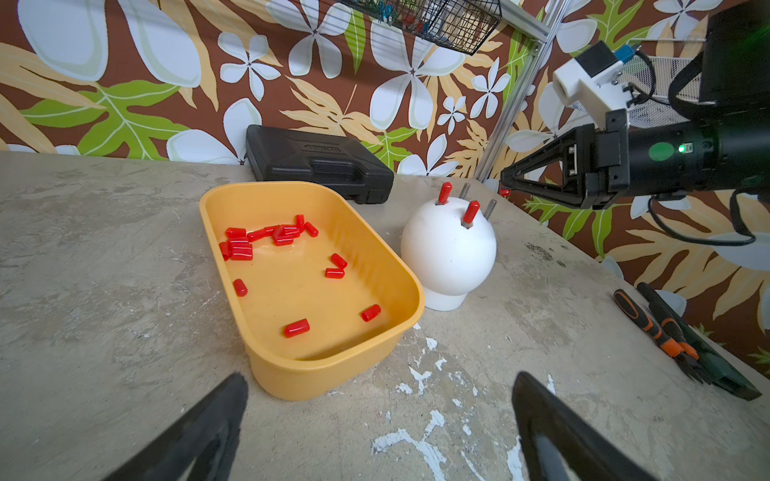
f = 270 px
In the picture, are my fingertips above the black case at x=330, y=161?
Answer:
No.
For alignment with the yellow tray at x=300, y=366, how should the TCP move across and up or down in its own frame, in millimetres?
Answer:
Move 52 millimetres left and 58 millimetres down.
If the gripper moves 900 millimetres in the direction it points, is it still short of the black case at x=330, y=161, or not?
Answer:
No.
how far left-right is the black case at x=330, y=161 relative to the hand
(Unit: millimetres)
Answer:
Probably 90 millimetres left.
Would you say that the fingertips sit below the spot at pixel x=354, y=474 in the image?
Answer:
No.
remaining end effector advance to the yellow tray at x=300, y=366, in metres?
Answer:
About 0.055 metres along the axis.
